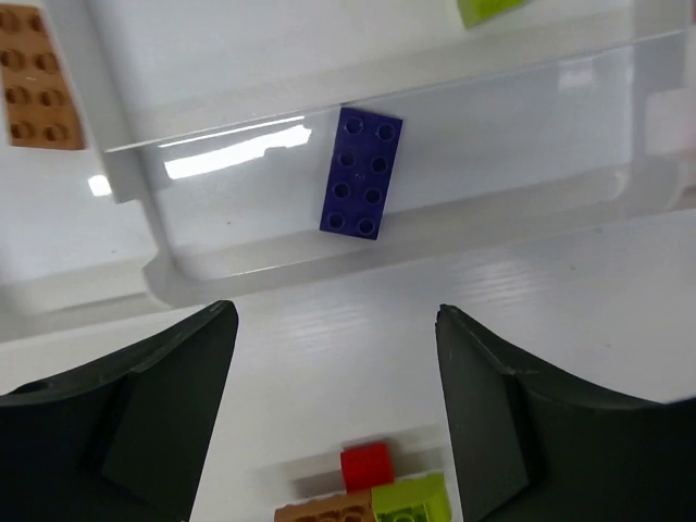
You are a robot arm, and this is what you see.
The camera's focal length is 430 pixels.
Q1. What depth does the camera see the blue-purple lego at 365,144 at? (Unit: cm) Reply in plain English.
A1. The blue-purple lego at 365,144 has a depth from the camera of 21.4 cm.

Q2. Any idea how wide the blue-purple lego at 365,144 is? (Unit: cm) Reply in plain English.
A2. A grasp on the blue-purple lego at 365,144 requires a jaw opening of about 3.1 cm.

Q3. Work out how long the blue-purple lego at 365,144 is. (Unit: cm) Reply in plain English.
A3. The object referred to as the blue-purple lego at 365,144 is roughly 6.3 cm long.

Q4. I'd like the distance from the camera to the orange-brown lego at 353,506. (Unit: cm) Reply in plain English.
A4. The orange-brown lego at 353,506 is at a depth of 26.6 cm.

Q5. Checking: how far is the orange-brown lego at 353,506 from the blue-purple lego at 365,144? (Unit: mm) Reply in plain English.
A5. The direct distance between the orange-brown lego at 353,506 and the blue-purple lego at 365,144 works out to 219 mm.

